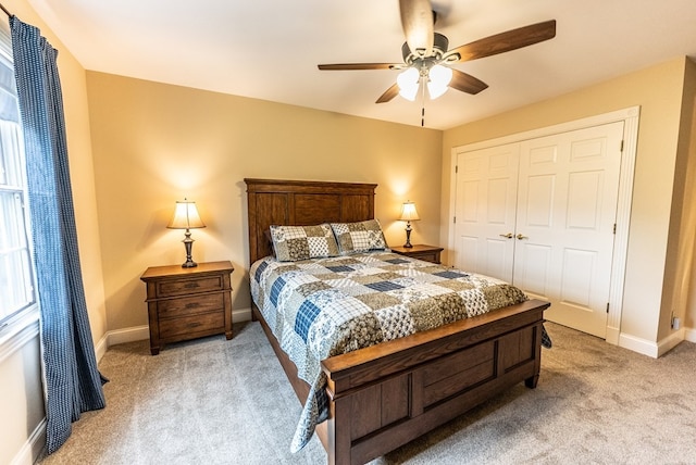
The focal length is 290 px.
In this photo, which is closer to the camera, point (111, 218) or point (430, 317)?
point (430, 317)

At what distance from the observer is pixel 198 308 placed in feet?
8.65

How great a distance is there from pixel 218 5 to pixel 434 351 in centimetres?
236

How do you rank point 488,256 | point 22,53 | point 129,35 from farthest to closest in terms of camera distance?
point 488,256
point 129,35
point 22,53

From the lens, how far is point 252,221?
317 cm

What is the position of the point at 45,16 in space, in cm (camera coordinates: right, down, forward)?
(-193, -137, 182)

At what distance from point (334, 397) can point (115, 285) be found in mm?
2599

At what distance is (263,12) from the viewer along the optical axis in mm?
1777

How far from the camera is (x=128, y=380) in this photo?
2133 millimetres

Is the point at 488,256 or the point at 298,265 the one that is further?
the point at 488,256

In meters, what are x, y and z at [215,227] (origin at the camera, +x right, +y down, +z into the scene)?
(-1.41, -0.05, 3.07)

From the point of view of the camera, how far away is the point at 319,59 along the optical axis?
7.63ft

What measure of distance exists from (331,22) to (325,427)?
7.77ft

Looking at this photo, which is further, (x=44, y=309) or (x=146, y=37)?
(x=146, y=37)

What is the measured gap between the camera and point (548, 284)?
10.6 ft

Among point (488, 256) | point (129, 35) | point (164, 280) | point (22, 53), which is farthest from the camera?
point (488, 256)

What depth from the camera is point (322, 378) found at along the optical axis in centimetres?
132

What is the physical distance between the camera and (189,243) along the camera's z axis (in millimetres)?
2779

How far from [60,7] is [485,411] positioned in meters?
3.63

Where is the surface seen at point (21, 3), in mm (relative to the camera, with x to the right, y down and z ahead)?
(-1824, -1278, 1601)

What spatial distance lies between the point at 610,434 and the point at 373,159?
3360 millimetres

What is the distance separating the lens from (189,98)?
2875 mm

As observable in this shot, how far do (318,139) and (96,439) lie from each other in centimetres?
317
